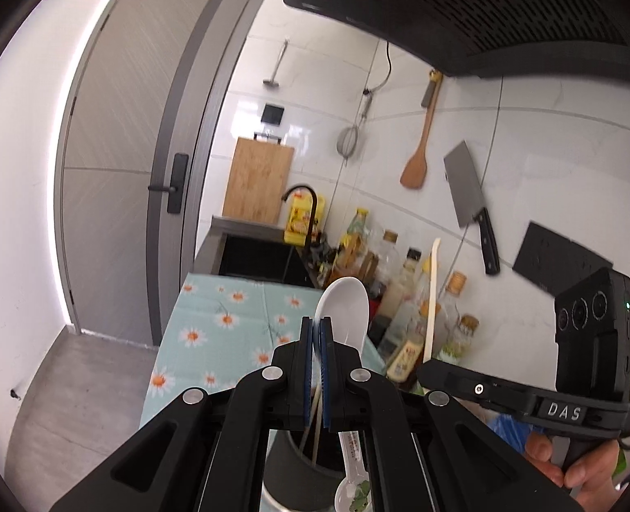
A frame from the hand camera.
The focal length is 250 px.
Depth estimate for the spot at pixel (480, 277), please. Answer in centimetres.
39.7 centimetres

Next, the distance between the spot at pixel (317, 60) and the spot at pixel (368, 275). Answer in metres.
0.989 metres

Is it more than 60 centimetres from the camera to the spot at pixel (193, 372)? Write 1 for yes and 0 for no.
0

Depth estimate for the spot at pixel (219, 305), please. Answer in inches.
22.3 inches

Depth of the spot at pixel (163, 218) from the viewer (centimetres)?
103.6 centimetres

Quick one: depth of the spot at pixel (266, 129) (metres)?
0.988 metres

